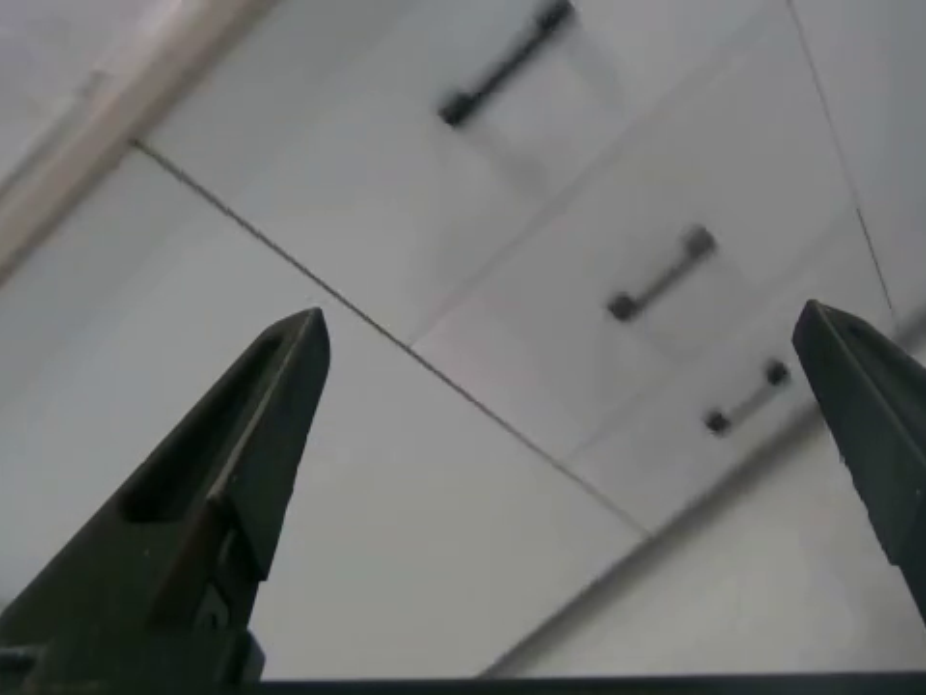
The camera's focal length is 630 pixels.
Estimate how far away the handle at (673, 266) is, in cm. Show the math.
Real size: about 10.6 cm
Endpoints: (614, 318), (710, 234)
Apparent size = sqrt((710 - 614)^2 + (318 - 234)^2) = 128 px
Distance from the camera = focal length * real size / apparent size = 630 * 10.6 / 128 = 52.2 cm
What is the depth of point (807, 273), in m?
0.605
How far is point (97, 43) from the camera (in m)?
0.337
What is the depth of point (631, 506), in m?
0.697
